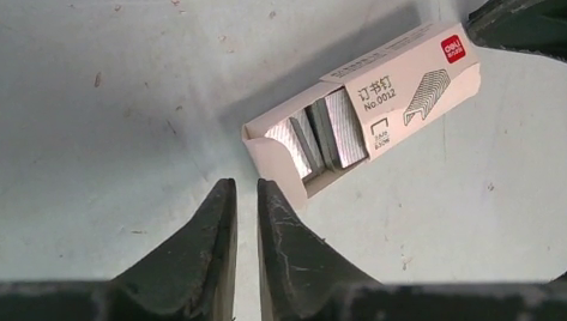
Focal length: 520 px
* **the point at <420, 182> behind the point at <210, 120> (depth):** 6 centimeters.
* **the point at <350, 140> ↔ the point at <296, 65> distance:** 3 centimeters.
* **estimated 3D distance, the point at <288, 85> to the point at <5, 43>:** 9 centimeters.
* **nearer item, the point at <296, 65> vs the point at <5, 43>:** The point at <5, 43>.
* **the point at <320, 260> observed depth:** 9 centimeters.
